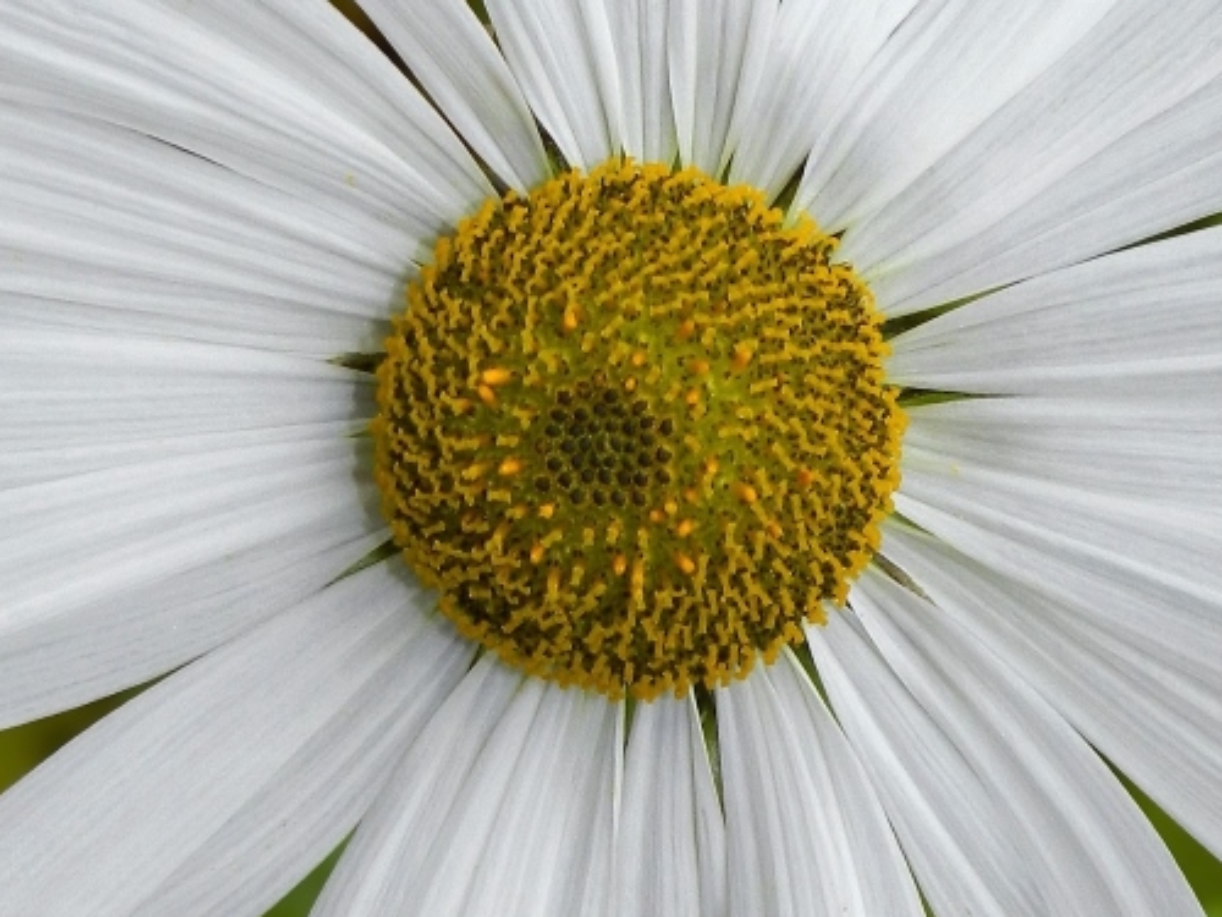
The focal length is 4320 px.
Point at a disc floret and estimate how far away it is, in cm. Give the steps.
Pixel: (639, 426)
Opposite edges: (563, 174), (709, 685)
Size in pixels = √((709 - 563)² + (685 - 174)²) = 531 px
Real size ≈ 2.1 cm
Depth = focal length × real size / size in pixels = 4320 × 2.1 / 531 = 17.1 cm
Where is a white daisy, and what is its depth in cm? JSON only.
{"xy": [639, 460], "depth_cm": 16.8}
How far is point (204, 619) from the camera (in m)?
0.17
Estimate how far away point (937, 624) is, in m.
0.17
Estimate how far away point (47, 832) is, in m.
0.16
